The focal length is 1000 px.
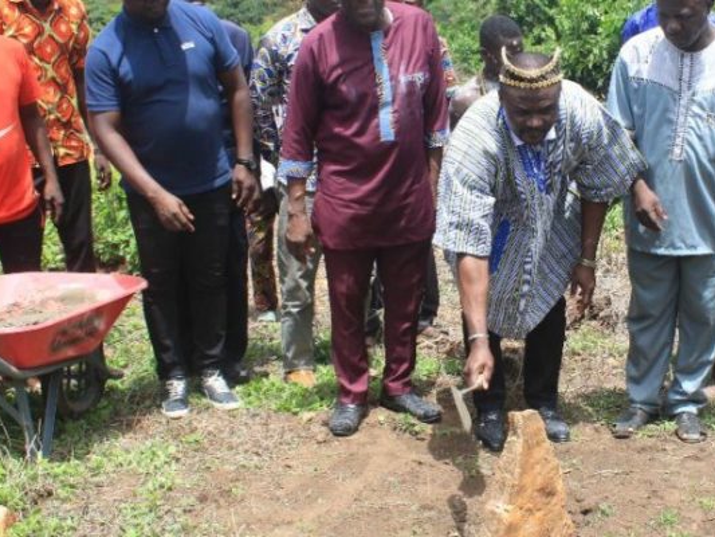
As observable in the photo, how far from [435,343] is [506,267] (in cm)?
166

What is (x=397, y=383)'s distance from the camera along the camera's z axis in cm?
477

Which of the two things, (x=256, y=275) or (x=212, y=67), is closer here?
(x=212, y=67)

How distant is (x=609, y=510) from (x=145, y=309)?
2.37 metres

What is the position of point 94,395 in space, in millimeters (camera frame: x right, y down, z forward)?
(-1281, 618, 4850)

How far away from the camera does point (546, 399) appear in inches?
180

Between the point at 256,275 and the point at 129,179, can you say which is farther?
the point at 256,275

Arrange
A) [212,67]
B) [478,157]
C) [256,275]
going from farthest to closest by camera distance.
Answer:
[256,275]
[212,67]
[478,157]

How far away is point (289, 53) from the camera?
5.04 m

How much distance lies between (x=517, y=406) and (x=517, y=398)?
0.34 ft

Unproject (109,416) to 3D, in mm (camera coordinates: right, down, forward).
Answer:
(-1207, 721, 4839)

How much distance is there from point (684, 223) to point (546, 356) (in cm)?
83

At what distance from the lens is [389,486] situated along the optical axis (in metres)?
4.09

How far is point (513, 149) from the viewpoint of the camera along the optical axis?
3.93m

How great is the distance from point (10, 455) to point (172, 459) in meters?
0.68

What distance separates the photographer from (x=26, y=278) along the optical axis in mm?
4563

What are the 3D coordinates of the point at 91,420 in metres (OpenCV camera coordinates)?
(-1.27, 0.73, 4.76)

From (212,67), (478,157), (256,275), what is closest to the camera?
(478,157)

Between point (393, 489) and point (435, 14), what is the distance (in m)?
17.9

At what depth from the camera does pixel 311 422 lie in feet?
15.6

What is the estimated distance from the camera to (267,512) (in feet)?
12.9

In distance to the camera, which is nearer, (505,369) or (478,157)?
(478,157)

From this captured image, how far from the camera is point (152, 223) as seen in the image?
4661 mm
